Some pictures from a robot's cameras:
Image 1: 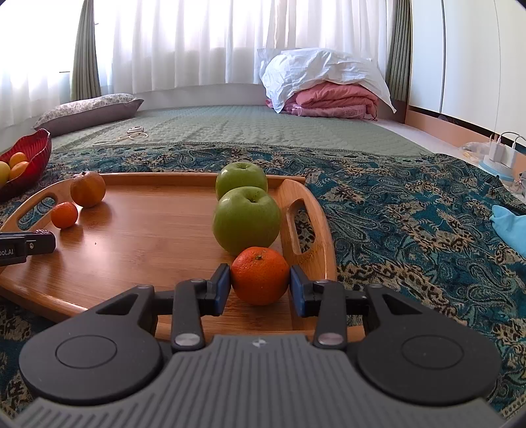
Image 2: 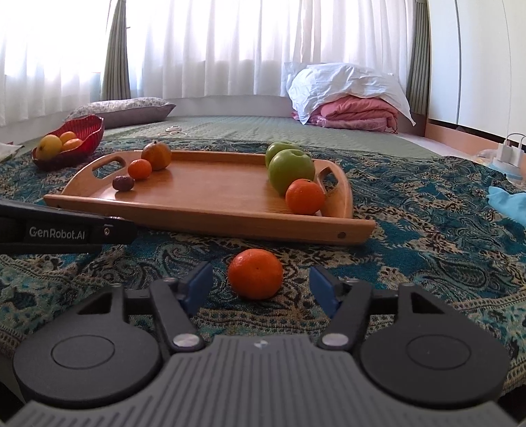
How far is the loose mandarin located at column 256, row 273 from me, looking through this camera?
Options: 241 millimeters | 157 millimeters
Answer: 157 millimeters
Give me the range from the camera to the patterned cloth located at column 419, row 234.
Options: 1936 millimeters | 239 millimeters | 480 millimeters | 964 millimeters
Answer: 239 millimeters
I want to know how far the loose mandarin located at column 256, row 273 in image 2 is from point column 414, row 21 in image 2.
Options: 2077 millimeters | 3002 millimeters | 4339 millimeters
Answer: 2077 millimeters
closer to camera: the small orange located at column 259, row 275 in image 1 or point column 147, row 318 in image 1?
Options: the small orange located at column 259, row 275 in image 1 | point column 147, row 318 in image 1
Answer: point column 147, row 318 in image 1
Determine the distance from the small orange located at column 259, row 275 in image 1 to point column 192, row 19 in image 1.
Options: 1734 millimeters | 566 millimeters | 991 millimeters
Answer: 1734 millimeters
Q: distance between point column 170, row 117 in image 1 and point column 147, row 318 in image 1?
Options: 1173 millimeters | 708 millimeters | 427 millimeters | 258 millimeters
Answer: 1173 millimeters
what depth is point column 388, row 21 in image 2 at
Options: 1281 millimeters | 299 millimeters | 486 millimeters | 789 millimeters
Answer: 1281 millimeters
